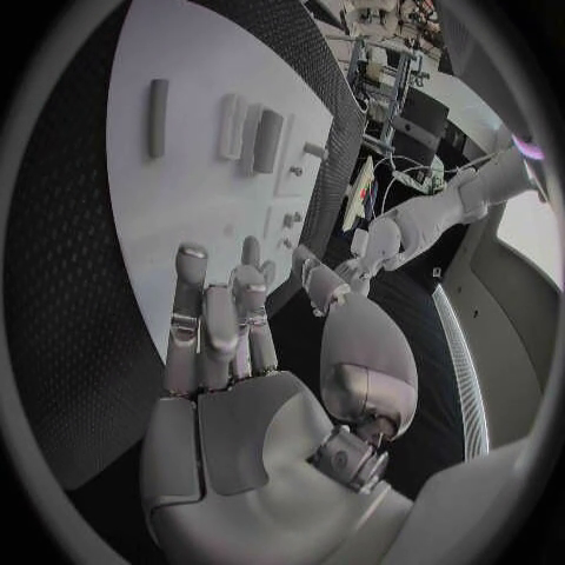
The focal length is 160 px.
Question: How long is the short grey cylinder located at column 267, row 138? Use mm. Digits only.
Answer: 60

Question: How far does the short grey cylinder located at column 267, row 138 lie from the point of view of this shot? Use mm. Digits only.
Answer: 150

